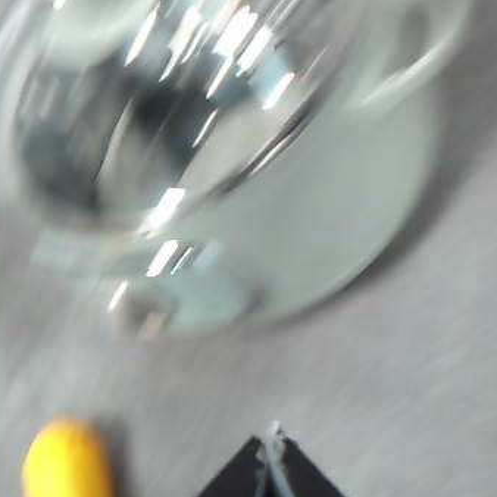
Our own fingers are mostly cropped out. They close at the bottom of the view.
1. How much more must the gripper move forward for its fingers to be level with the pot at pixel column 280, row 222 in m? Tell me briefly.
0.203 m from the fingertips.
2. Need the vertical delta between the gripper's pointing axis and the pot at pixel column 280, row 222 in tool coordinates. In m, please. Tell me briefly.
Roughly 0.004 m up.
